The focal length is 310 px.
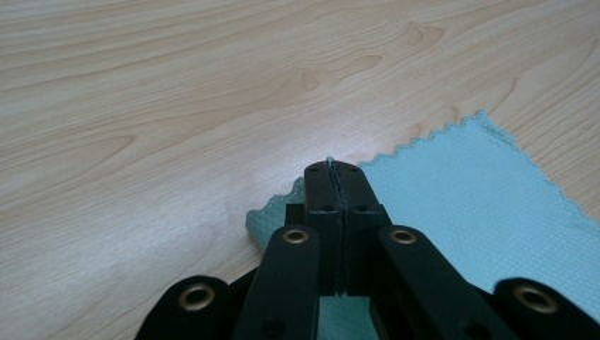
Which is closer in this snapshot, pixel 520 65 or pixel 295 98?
pixel 295 98

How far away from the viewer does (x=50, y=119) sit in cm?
15.6

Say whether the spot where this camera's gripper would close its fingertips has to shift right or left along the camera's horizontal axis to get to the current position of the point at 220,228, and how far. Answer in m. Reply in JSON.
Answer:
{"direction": "left", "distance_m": 0.047}

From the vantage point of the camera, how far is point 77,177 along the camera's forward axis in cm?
14.5

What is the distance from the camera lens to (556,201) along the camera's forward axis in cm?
17.7

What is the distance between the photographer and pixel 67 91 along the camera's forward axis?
0.17 m

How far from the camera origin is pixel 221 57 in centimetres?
19.1

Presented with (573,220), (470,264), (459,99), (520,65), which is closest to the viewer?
(470,264)

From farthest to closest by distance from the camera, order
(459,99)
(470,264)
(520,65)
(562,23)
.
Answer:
1. (562,23)
2. (520,65)
3. (459,99)
4. (470,264)

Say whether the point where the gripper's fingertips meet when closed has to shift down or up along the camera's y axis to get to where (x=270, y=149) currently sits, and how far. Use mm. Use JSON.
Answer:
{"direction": "up", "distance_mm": 19}

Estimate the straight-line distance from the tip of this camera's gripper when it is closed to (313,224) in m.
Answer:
0.04

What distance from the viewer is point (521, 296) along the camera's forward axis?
57 millimetres

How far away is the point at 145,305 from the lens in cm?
12.6

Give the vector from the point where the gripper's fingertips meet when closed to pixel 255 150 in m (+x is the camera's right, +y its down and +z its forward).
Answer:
(-0.034, -0.018, 0.052)

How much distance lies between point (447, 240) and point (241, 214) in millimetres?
104

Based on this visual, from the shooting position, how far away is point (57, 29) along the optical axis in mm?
182

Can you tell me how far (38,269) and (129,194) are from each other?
0.04 metres

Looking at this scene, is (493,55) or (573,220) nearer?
(573,220)

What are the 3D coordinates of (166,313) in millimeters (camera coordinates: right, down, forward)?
(-24, 25, 54)

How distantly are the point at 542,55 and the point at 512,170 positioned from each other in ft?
0.41

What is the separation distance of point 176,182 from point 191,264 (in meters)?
0.04

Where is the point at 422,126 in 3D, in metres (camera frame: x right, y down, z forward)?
(0.076, -0.027, 0.191)

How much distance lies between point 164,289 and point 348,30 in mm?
199

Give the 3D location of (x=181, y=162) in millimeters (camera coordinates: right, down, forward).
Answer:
(-60, -4, 156)

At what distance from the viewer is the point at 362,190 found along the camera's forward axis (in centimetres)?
9.0

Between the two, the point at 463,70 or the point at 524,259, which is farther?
the point at 463,70
